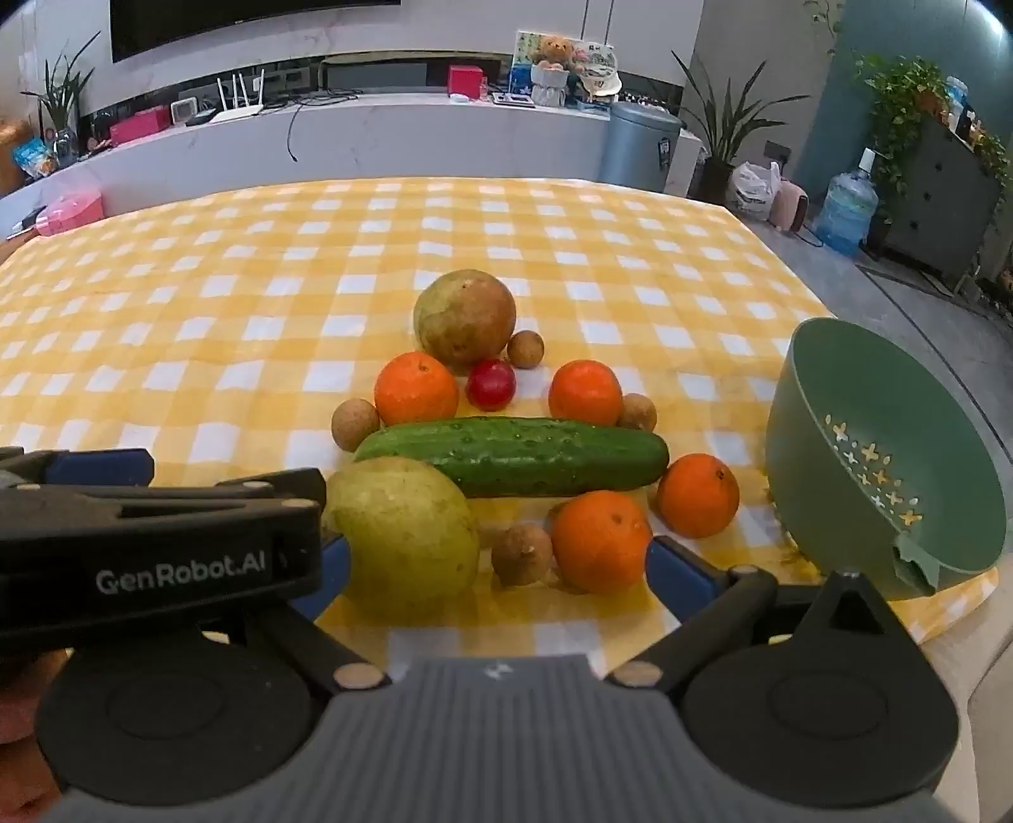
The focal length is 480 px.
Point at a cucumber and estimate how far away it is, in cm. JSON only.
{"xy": [490, 455], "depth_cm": 21.6}
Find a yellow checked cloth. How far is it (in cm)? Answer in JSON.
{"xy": [206, 332], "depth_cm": 30.1}
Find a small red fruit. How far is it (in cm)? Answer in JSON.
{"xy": [490, 387], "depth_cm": 26.8}
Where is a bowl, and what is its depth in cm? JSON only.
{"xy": [884, 484], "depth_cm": 26.8}
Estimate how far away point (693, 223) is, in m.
0.534
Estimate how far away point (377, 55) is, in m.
1.371
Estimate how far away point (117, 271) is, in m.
0.359
